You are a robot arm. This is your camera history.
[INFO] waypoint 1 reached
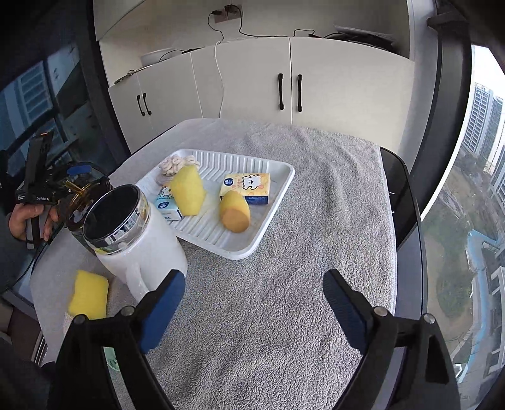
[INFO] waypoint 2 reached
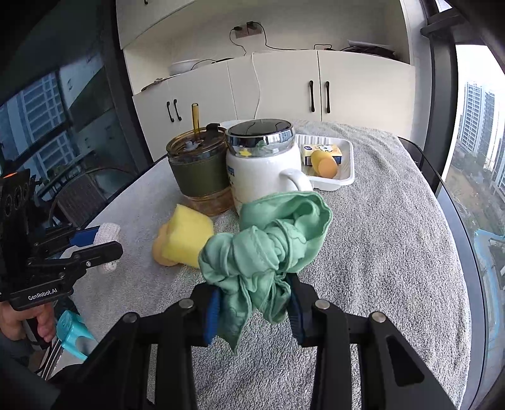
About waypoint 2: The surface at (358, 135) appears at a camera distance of 18.8 inches.
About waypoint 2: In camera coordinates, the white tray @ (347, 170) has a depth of 11.2 inches.
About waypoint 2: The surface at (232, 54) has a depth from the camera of 35.0 inches.
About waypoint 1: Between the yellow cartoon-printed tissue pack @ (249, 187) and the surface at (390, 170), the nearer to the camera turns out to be the yellow cartoon-printed tissue pack @ (249, 187).
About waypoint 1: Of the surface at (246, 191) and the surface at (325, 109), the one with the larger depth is the surface at (325, 109).
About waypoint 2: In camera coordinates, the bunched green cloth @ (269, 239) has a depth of 3.3 inches.
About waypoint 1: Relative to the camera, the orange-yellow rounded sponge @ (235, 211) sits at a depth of 9.8 inches.
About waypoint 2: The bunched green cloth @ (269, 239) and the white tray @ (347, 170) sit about 10.4 inches from each other.
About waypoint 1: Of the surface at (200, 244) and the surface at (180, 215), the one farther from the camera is the surface at (180, 215).
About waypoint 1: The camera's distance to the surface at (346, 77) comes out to 15.8 inches.
